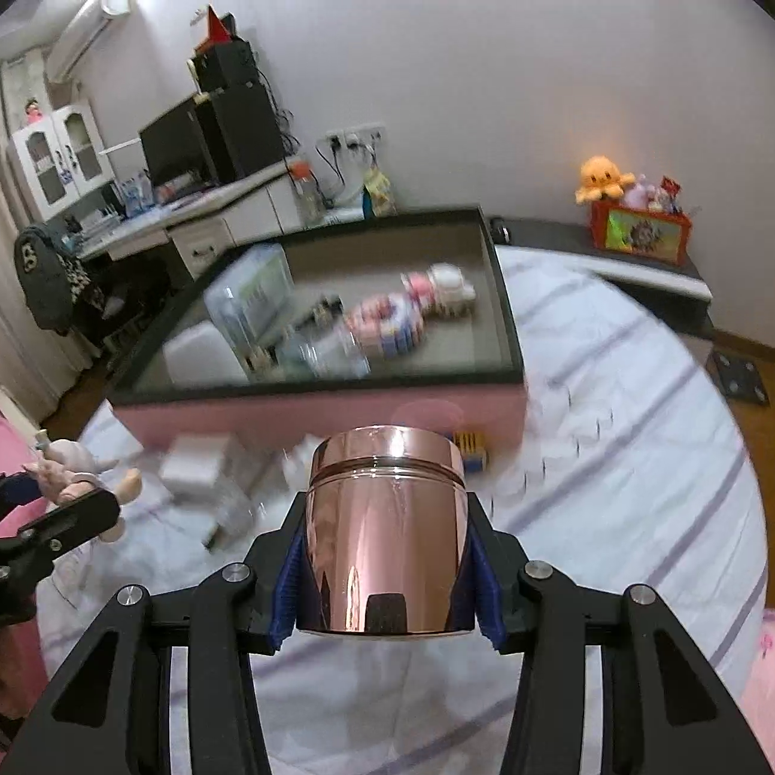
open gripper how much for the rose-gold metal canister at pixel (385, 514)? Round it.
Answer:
0.04 meters.
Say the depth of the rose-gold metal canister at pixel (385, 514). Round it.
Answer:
0.09 meters.
